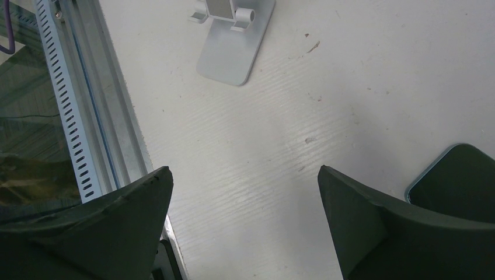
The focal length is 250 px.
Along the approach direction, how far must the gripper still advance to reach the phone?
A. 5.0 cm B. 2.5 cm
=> B
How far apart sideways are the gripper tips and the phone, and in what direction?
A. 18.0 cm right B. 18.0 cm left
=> A
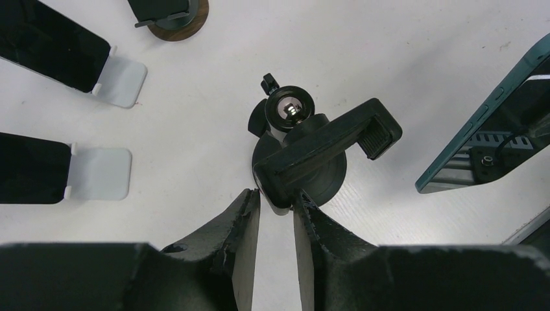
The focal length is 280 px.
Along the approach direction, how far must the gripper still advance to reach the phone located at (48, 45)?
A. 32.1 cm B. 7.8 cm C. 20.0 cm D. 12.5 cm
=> C
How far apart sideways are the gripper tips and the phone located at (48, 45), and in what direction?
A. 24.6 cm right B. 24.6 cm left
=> B
